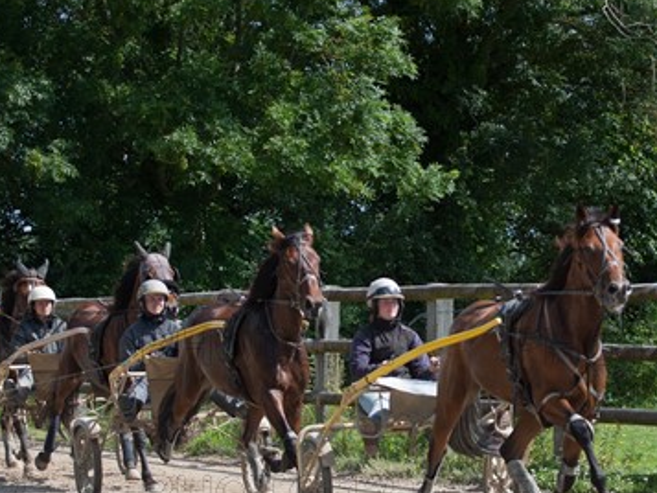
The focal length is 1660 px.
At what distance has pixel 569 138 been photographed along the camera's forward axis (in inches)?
1137

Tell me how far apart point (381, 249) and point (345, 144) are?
356 cm

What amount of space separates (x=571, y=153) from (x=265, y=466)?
16507 mm

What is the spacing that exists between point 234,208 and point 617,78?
23.1 feet

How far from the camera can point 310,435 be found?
1176cm

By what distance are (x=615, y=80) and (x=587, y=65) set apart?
21.3 inches

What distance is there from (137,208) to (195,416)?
39.2 feet

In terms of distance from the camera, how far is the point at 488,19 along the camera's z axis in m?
28.9

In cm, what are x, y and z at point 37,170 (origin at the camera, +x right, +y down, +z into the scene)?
(-411, -108, 2341)

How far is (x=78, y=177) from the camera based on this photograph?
2458 cm

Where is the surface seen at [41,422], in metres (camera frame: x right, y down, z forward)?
(-2.86, 1.75, 16.53)

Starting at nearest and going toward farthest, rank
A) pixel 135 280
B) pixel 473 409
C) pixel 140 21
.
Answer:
1. pixel 473 409
2. pixel 135 280
3. pixel 140 21

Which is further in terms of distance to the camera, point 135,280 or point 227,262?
point 227,262

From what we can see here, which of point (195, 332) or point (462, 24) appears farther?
point (462, 24)

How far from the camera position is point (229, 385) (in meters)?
13.3

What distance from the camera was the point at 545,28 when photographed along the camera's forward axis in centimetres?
2827

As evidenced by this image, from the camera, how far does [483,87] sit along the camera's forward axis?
29.6 meters

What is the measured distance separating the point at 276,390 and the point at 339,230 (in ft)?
50.7

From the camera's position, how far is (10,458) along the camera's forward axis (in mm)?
16968

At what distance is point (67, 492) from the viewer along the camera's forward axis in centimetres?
1534

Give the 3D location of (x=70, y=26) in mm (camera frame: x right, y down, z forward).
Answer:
(-3891, -3321, 25038)

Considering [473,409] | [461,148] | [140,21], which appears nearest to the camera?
[473,409]

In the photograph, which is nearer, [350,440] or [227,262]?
[350,440]
